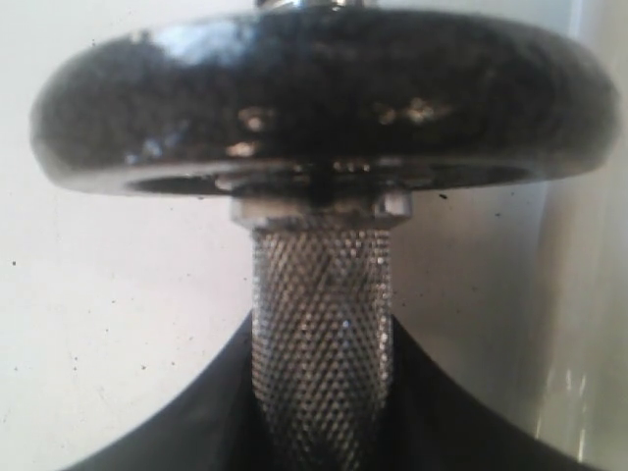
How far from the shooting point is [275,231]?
0.248 ft

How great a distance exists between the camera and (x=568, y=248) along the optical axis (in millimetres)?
122

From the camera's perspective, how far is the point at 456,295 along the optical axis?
0.427 feet

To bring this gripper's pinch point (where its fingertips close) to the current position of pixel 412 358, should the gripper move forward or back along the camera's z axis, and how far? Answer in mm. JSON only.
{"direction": "back", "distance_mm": 30}

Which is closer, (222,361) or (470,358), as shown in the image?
(222,361)

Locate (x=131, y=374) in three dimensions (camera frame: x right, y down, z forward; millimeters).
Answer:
(-57, 51, 154)

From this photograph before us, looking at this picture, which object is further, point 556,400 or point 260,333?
point 556,400

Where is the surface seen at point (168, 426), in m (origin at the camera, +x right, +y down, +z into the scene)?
(-0.020, 0.030, 0.069)

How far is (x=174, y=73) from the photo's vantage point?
2.09 inches

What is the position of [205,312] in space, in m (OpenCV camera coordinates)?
(-0.032, 0.030, 0.147)

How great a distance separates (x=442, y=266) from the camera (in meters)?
0.13

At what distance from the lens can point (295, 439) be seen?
0.08 metres

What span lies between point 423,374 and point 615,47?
95mm

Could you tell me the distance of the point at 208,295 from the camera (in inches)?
5.79

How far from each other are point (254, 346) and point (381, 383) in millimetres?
22

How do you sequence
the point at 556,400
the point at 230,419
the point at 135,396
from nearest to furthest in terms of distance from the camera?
1. the point at 230,419
2. the point at 556,400
3. the point at 135,396

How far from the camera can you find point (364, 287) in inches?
2.99

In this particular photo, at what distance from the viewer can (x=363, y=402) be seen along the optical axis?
0.08 metres

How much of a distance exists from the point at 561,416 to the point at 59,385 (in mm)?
151

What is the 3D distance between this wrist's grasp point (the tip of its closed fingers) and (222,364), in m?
0.04

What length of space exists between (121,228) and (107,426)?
6.3cm

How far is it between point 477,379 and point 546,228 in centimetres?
4.3

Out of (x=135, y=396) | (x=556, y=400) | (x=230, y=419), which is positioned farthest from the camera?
(x=135, y=396)

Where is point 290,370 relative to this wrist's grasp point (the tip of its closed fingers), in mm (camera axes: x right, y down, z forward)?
(-5, -7, -44)

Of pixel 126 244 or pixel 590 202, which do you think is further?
pixel 126 244

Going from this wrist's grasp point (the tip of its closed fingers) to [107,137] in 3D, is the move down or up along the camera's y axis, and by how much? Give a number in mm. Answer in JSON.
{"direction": "up", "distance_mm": 41}
